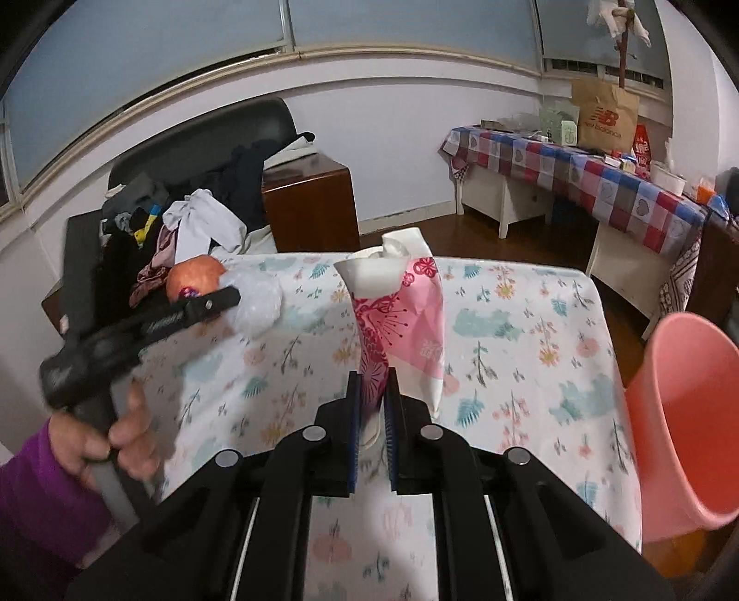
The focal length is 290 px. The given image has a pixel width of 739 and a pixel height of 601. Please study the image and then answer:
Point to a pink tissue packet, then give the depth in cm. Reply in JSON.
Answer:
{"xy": [396, 319], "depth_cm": 12.9}

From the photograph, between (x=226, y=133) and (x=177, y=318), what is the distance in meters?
0.991

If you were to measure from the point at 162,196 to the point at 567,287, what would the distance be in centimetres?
106.8

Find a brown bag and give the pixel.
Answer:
(603,118)

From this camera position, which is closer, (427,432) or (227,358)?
(427,432)

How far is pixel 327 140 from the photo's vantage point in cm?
113.4

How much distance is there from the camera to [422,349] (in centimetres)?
13.7

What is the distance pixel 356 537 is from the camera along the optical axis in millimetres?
128

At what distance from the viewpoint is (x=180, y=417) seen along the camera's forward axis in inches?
7.92

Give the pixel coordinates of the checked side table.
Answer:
(614,184)

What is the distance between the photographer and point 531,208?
4.245 ft

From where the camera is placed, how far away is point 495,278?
28.0cm

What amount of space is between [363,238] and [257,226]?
82.7cm

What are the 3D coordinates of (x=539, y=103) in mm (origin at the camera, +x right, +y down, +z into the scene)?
(1156, -1382, 1322)

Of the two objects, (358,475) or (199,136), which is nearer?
(358,475)

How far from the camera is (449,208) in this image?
1.587m

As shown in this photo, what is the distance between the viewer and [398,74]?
0.992 meters

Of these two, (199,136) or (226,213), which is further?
(199,136)

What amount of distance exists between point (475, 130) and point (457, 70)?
0.353 m

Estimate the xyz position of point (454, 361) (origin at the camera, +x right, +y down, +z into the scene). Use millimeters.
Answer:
(68, 46, 224)
